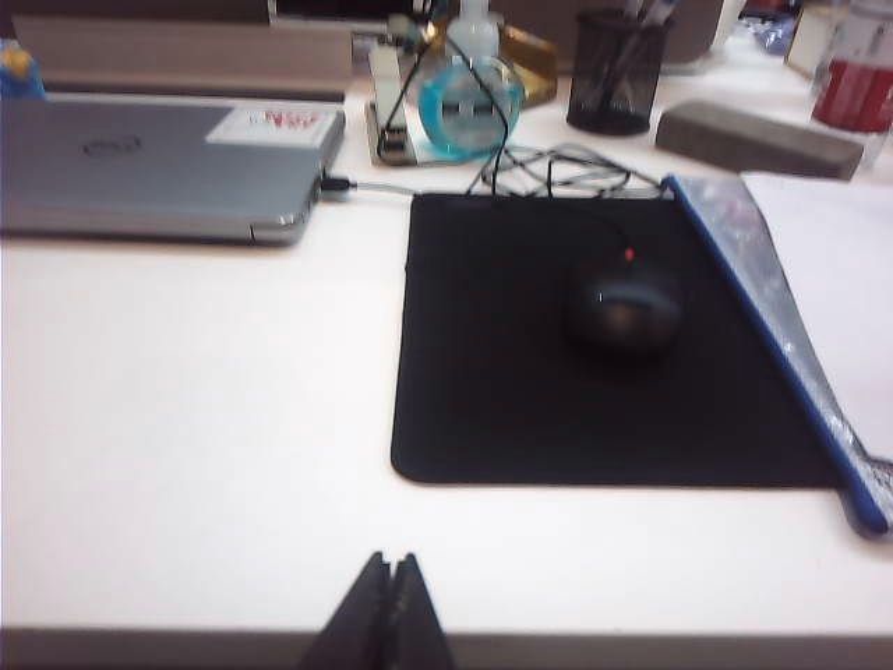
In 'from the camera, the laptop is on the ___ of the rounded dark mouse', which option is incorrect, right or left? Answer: Right.
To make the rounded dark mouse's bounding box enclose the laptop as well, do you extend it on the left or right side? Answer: Left.
